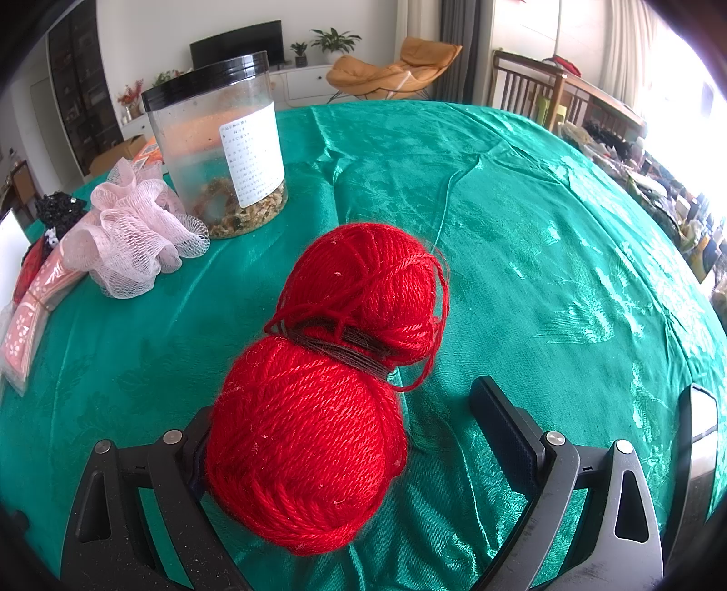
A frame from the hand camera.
How much distance separates the camera from the surface at (379,168), in centimetres? No need to be exact.
23 cm
How much distance separates the camera from the surface at (200,331), in centimetres? No need to be exact.
13 cm
How much distance separates the camera from the surface at (504,213), in centimetres? No need to be exact.
19 cm
